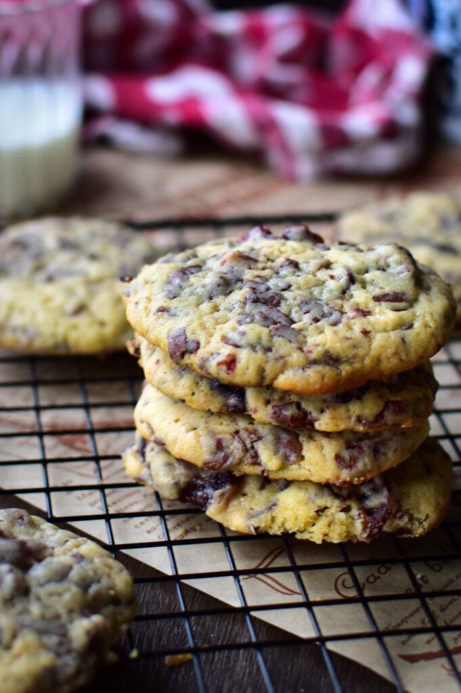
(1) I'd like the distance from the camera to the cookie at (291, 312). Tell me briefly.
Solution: 32.2 centimetres, roughly.
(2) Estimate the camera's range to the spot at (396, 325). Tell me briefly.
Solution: Close to 31.8 centimetres.
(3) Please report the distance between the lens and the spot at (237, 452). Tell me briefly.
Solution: 32.3 centimetres from the camera.
